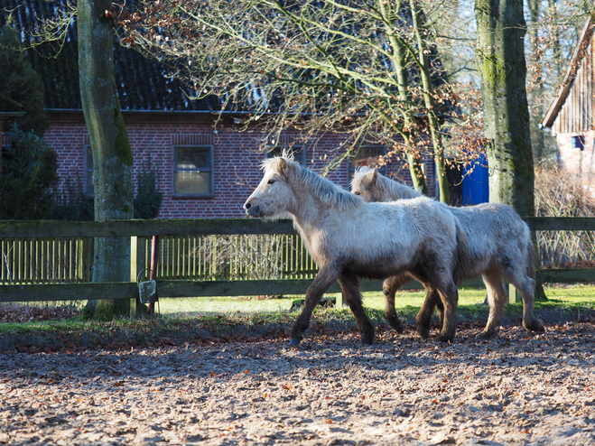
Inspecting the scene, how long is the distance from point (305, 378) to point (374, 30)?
1620 cm

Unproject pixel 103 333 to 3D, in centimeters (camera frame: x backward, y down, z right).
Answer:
(-1447, 121, -212)

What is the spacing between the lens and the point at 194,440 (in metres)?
7.70

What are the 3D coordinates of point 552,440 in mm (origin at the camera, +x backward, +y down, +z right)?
(-7535, 1232, 1445)

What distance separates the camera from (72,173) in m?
37.6

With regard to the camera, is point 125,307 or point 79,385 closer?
point 79,385

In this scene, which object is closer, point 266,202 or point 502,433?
point 502,433

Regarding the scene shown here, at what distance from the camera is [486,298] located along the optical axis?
20.5m

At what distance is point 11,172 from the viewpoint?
91.6ft

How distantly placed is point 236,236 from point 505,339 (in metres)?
9.70

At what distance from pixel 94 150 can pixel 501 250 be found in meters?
5.40

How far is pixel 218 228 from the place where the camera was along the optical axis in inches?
628

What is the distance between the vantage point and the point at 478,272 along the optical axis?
1516 centimetres

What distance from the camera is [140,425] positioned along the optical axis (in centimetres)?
820

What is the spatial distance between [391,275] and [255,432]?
20.2ft

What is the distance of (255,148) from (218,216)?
7.50 ft

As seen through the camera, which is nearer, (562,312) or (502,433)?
(502,433)

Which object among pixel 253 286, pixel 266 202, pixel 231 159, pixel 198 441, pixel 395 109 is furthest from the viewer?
pixel 231 159

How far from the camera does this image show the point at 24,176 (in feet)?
92.6

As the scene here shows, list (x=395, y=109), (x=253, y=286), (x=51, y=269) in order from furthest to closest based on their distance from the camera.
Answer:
(x=395, y=109), (x=51, y=269), (x=253, y=286)

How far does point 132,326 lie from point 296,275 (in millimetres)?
9002

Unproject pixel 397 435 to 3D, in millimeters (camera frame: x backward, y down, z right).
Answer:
(-7809, 1250, 589)

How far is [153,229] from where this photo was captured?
1560cm
